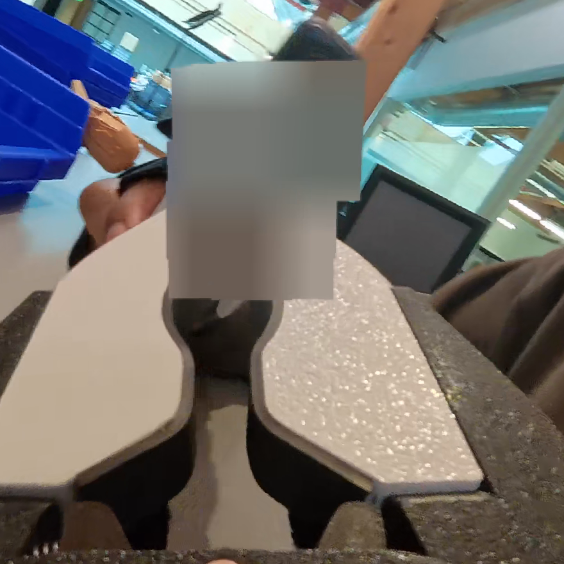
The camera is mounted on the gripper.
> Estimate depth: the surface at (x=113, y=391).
7.4 cm
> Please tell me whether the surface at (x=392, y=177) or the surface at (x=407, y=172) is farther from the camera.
The surface at (x=407, y=172)
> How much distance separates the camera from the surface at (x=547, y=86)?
459.6 cm
